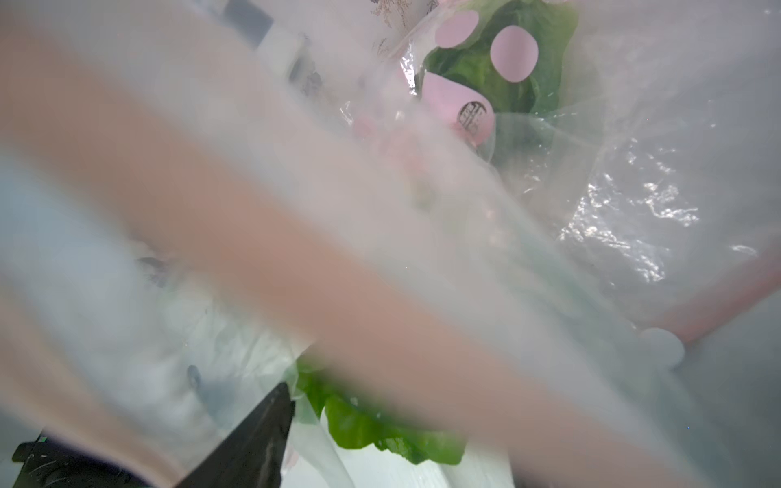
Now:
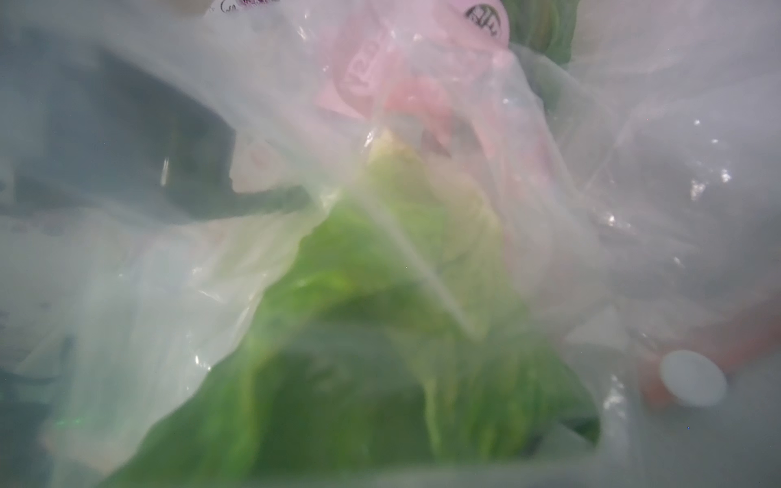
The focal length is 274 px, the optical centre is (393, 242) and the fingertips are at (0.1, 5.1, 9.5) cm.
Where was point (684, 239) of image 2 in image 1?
[660, 243]
